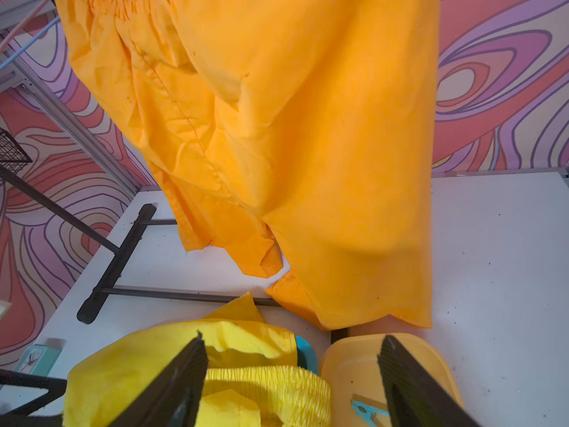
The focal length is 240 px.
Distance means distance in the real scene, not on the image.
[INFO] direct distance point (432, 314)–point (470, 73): 39.0 centimeters
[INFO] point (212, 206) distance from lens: 46.8 centimeters
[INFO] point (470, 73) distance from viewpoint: 39.9 centimeters
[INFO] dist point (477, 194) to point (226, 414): 56.4 centimeters
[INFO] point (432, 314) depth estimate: 38.0 centimeters
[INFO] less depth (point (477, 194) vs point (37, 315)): point (477, 194)
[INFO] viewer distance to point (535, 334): 32.8 centimeters
